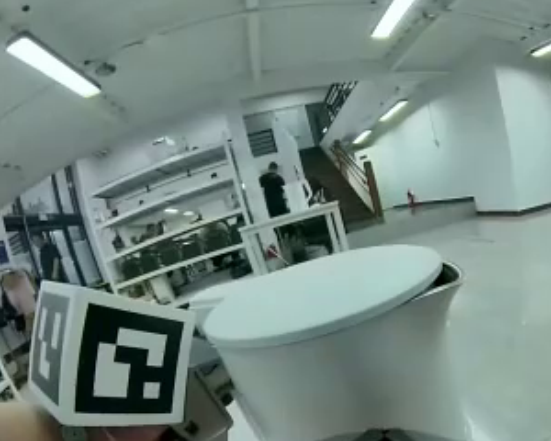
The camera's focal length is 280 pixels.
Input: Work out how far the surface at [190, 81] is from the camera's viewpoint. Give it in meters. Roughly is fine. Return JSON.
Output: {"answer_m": 4.01}
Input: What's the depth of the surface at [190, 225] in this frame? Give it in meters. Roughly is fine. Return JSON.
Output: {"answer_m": 3.77}
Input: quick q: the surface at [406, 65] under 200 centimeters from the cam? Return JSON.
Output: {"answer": false}
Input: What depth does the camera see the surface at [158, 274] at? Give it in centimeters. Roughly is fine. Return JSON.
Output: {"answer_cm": 380}
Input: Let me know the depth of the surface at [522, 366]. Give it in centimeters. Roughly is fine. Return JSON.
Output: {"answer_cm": 65}
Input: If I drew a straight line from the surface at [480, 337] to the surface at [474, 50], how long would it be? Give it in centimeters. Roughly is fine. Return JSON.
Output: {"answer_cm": 467}
